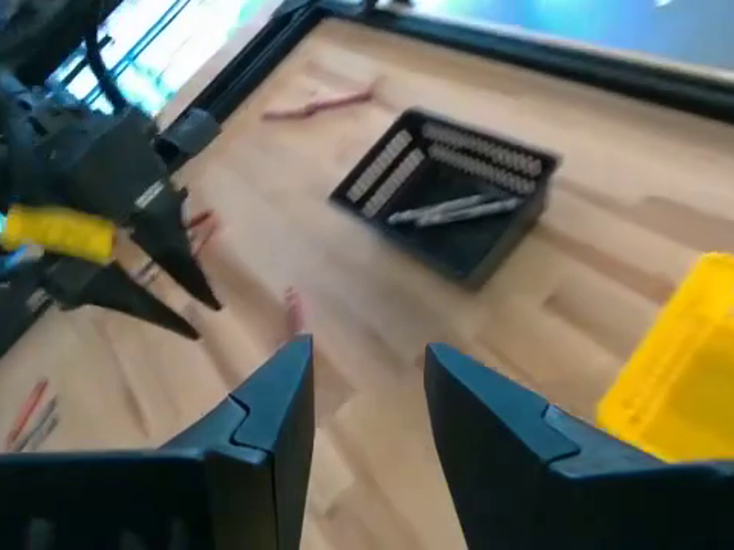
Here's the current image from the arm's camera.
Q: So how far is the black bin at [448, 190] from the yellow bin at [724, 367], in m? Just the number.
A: 0.236
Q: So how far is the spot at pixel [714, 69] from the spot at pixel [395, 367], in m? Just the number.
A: 0.324
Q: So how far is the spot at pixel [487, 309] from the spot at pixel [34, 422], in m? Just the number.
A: 0.529
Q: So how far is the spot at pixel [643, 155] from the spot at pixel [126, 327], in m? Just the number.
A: 0.539
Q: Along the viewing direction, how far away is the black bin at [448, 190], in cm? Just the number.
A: 44.2
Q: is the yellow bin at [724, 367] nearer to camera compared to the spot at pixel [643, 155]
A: Yes
